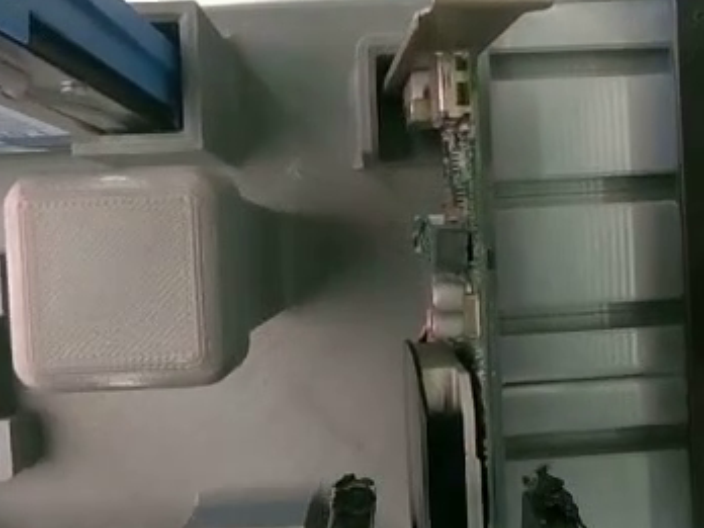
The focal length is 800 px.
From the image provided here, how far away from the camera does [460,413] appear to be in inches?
6.53

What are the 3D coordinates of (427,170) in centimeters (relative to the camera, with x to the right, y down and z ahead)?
(2.3, -2.8, 24.1)

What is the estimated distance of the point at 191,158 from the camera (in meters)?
0.221

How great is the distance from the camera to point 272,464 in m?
0.246

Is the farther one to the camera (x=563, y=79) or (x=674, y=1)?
(x=563, y=79)

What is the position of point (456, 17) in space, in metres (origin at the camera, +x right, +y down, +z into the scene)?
(0.017, -0.040, 0.128)

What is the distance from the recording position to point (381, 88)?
20.9cm

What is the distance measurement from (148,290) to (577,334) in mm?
174

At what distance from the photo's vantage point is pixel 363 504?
13.8 cm

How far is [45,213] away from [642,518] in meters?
0.211

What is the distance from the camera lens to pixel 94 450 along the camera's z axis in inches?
9.72

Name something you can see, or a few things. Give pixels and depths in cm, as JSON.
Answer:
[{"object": "gpu", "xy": [454, 381], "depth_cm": 16.8}]

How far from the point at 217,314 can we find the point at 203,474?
15.6cm

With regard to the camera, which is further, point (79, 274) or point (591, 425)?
point (591, 425)

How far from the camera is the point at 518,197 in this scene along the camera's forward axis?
24.5 centimetres

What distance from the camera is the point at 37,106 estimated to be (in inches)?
6.74

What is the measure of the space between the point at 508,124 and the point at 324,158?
0.058 meters

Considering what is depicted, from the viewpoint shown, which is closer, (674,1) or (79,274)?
(79,274)
